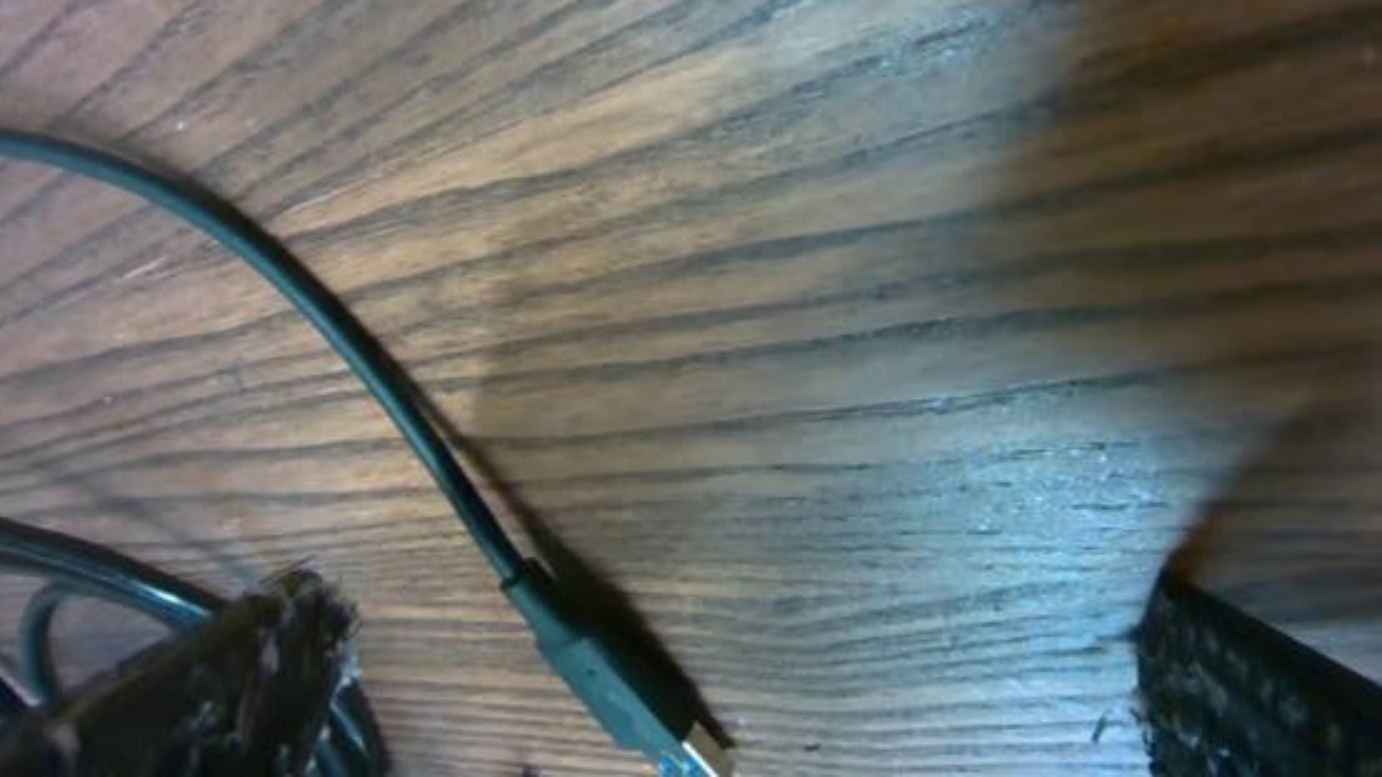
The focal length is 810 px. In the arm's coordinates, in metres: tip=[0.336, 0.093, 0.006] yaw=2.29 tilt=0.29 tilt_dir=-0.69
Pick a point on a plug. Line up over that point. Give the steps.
Plug: pixel (643, 703)
Going straight down, the gripper lands at: (788, 530)
Error right in the picture ≈ -0.020 m
Error up in the picture ≈ -0.033 m
Picture right, in the arm's axes = (cos(yaw), sin(yaw)) = (cos(2.29), sin(2.29)) = (-0.659, 0.752)
Picture up, in the arm's axes = (-sin(yaw), cos(yaw)) = (-0.752, -0.659)
Move = error right × picture right + error up × picture up = -0.020 × (-0.659, 0.752) + (-0.033) × (-0.752, -0.659) = (0.038, 0.007) m
New position = tip + move = (0.336, 0.093) + (0.038, 0.007) = (0.374, 0.100) m
Length of the move = √(0.038² + 0.007²) = 0.039 m
Lined up to begin with (within 0.02 m)? 0.039 ≥ 0.02, so no
